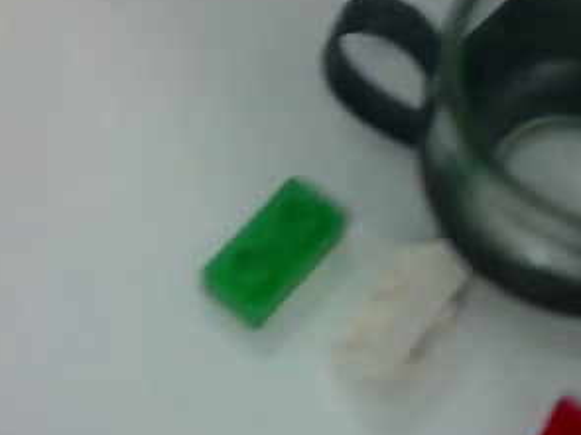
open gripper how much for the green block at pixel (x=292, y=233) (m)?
0.018 meters
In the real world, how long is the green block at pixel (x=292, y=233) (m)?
0.033 meters
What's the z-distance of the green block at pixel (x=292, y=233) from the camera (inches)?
10.3 inches
